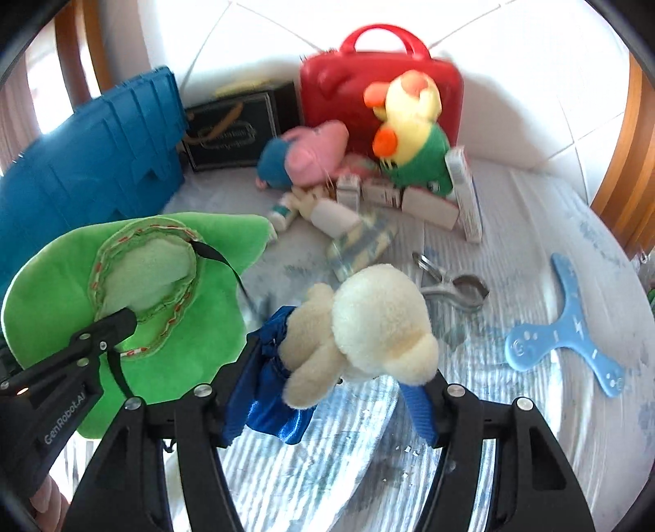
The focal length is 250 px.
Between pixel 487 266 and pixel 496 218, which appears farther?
pixel 496 218

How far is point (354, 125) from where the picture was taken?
0.376m

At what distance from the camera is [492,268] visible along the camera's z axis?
0.290m

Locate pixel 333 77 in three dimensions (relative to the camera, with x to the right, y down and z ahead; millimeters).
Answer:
(10, -304, 321)

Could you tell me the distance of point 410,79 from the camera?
0.243m

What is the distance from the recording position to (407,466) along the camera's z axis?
0.529 ft

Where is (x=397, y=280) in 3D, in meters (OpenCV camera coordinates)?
(0.024, 0.005, 0.083)

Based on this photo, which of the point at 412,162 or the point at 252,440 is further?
the point at 412,162

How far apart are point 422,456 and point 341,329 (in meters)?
0.189

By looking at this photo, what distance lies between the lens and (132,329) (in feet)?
0.378

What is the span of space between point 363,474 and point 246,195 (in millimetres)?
454

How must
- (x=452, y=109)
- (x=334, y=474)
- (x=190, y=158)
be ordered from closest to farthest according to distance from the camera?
(x=334, y=474), (x=452, y=109), (x=190, y=158)

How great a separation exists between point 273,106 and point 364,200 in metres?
0.256

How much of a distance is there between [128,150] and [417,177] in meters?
0.454

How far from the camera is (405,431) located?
0.183 metres

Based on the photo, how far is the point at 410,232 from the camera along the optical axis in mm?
343

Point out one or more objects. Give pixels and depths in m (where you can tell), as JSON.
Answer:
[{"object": "blue dress", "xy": [281, 402]}, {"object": "blue boomerang toy", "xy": [573, 327]}, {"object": "yellow-green bird plush", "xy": [409, 131], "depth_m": 0.277}, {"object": "red case", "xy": [354, 75], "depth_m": 0.313}, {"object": "pink pig plush", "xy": [311, 155], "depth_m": 0.326}, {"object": "black box", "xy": [233, 127], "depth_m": 0.439}]

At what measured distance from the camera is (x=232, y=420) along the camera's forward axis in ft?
0.208
